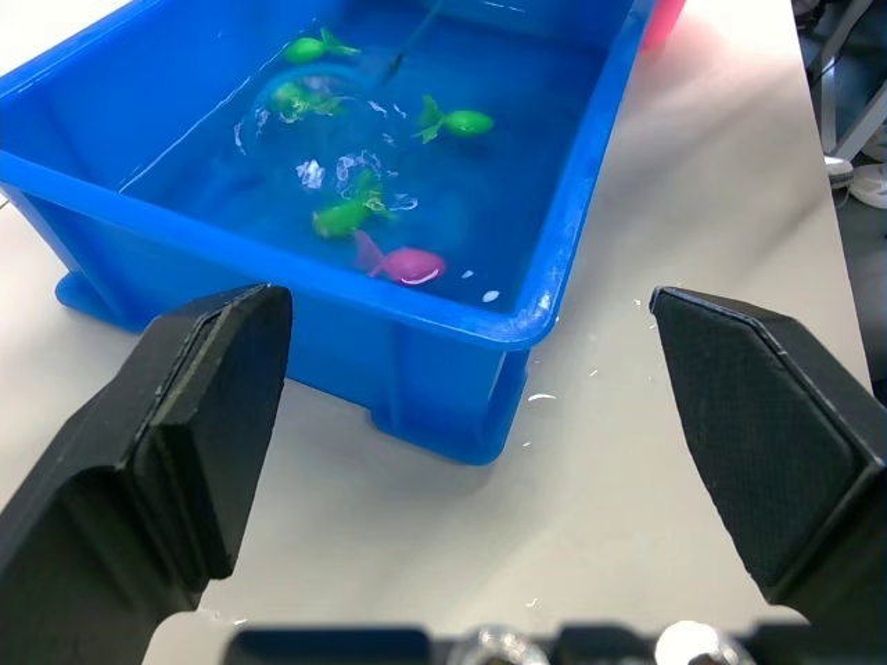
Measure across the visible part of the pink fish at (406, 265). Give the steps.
Actual size: about 3.3 cm
Opposite edges: (359, 251), (439, 276)
Size in the image = sqrt((439 - 359)^2 + (276 - 251)^2) = 84 px
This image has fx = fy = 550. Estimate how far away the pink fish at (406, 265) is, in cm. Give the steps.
Distance = focal length * actual size / size in the image = 550 * 3.3 / 84 = 21.6 cm
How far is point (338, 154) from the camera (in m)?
0.242
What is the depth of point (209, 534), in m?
0.065
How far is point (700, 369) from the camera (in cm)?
8.3
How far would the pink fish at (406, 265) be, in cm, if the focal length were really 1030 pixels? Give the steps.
Distance = focal length * actual size / size in the image = 1030 * 3.3 / 84 = 40.5 cm
